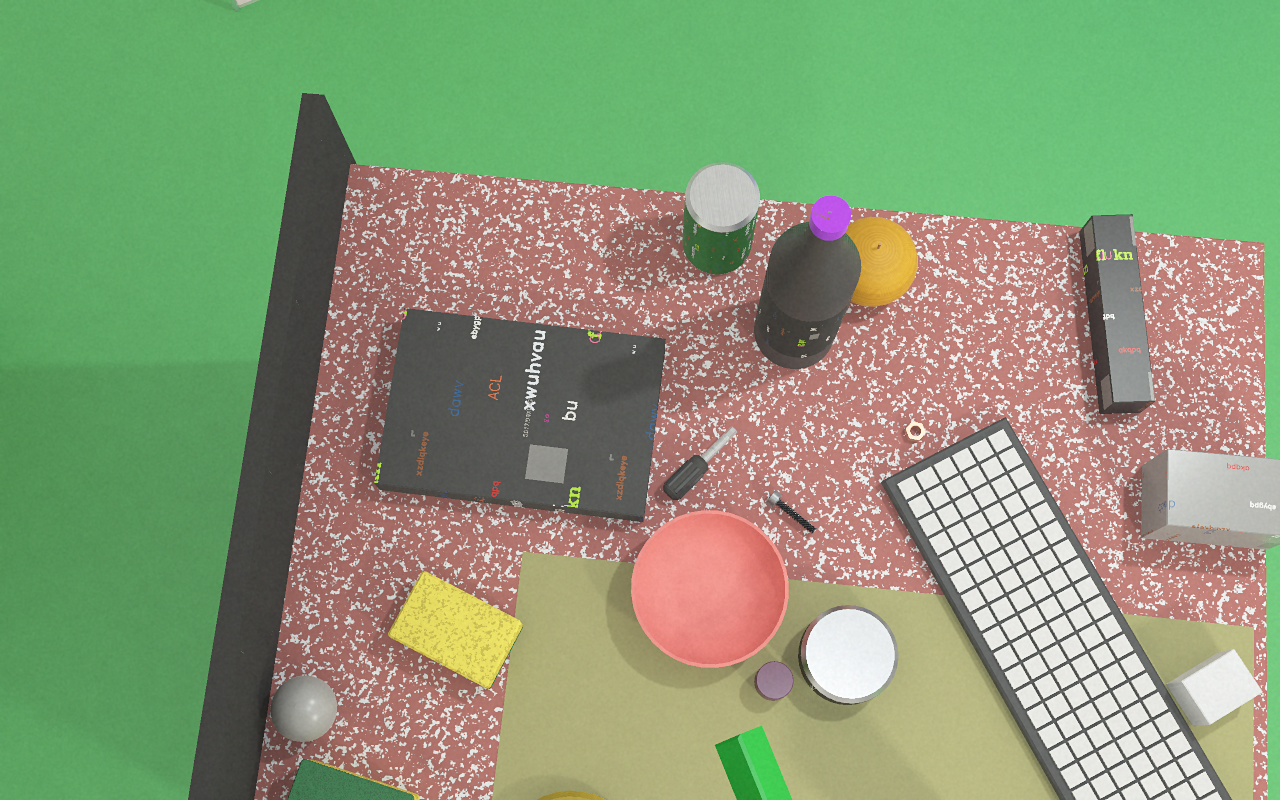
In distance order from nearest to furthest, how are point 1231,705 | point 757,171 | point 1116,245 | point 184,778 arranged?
point 1231,705
point 1116,245
point 184,778
point 757,171

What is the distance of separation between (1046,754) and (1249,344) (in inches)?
17.08

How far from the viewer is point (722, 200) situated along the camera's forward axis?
4.400ft

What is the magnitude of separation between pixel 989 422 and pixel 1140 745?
0.313 metres

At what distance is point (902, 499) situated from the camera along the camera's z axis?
138.4cm

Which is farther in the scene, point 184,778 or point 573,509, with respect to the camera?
point 184,778

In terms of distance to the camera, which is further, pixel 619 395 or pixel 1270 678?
pixel 1270 678

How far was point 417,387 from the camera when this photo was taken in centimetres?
139.7

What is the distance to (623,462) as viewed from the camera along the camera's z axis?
1378mm

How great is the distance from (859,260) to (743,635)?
0.350m

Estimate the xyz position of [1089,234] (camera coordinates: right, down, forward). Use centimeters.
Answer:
(42.0, -15.5, 142.8)

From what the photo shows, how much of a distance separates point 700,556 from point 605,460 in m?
0.122

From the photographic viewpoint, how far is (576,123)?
2.281 m

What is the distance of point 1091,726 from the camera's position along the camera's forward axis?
133.4cm

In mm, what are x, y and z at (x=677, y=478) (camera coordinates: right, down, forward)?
(34, 71, 1385)

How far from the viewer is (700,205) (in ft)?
4.397

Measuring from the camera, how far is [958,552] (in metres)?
1.372
